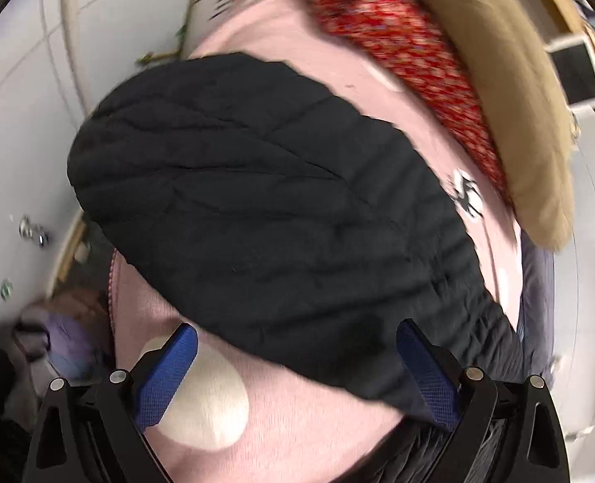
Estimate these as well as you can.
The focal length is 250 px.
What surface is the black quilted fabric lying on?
A bed with a pink patterned sheet
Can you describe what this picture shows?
A gripper with two blue-padded fingers is held over a black quilted piece of fabric lying on a pink patterned sheet, with a red patterned item and a tan pillow nearby.
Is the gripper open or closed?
Open
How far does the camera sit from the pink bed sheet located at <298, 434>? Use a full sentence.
From where the picture was taken, the pink bed sheet located at <298, 434> is about 10.8 cm away.
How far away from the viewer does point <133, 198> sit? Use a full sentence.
In this image, the depth of point <133, 198> is roughly 9.5 cm.
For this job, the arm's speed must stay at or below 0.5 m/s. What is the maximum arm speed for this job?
0.5 m/s
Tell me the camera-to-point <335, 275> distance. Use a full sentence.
Point <335, 275> lies at roughly 12.2 cm from the camera.
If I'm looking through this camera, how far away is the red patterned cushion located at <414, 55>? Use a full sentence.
From the lens, the red patterned cushion located at <414, 55> is about 20.3 cm away.
